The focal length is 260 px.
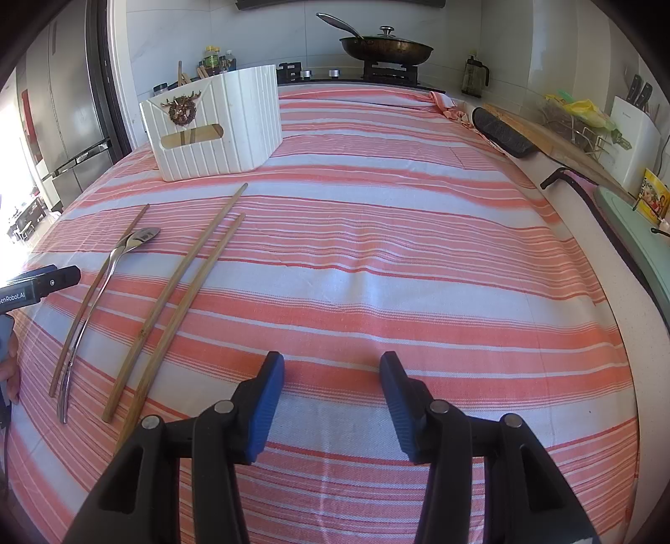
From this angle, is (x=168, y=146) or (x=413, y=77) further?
(x=413, y=77)

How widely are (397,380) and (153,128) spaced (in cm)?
35.5

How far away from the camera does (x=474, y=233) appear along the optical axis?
18.5cm

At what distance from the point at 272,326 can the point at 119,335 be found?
11.2 centimetres

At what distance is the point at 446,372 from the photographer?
11.7 cm

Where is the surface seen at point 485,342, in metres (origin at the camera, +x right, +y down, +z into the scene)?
(0.089, 0.031, 0.125)

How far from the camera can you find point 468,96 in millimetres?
712

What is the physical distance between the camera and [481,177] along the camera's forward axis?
0.245 meters

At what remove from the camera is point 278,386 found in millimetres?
102

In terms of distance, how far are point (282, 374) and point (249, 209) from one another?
155 mm

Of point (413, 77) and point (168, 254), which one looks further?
point (413, 77)

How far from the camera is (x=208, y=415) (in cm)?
6.5

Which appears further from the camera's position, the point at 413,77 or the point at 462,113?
the point at 413,77

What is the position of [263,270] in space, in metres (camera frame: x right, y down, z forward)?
(-0.044, -0.012, 0.164)

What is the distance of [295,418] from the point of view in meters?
0.106

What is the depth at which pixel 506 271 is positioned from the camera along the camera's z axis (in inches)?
6.23

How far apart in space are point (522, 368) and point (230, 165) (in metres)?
0.328

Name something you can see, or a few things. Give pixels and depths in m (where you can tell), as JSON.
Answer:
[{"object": "knife block", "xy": [634, 138]}, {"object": "striped cloth", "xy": [418, 234], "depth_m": 0.184}, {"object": "stove", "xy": [359, 75]}, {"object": "cutting board", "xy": [549, 139]}, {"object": "lidded pan", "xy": [385, 47]}]
